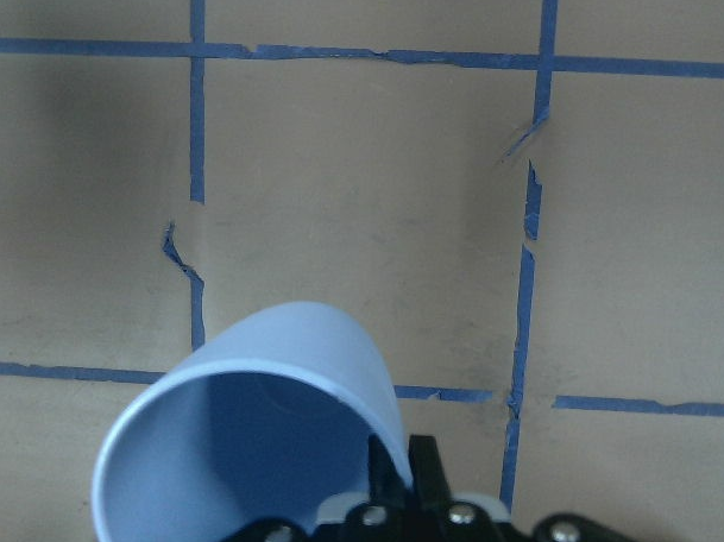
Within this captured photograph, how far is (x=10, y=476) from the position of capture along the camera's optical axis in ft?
1.436

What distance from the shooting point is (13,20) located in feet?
1.234

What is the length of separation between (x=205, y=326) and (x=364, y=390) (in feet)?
0.962

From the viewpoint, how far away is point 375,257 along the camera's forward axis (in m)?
0.391

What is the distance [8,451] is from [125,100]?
0.950 ft

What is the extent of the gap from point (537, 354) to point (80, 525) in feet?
1.262

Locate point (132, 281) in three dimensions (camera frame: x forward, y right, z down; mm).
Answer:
(404, -168, 7)

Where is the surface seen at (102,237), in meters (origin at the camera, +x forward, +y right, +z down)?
(0.399, -0.188, -0.025)

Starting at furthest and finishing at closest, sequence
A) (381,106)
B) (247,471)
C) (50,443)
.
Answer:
(50,443)
(381,106)
(247,471)

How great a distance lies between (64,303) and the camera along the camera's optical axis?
41.0cm

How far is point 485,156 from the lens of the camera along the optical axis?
375 millimetres

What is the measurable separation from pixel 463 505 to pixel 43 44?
0.412 meters

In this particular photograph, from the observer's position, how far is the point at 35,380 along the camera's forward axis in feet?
1.385

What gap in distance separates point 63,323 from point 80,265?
0.047 m

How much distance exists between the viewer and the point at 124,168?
1.279 feet

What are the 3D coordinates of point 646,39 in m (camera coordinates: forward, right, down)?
(0.357, 0.187, -0.152)

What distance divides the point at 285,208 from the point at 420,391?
16.6cm

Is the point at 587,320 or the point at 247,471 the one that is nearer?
the point at 247,471

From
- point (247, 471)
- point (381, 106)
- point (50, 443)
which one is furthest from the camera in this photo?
point (50, 443)

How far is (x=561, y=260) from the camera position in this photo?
38.5 cm

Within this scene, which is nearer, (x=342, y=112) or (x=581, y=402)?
(x=342, y=112)

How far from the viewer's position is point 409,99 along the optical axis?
1.219 feet
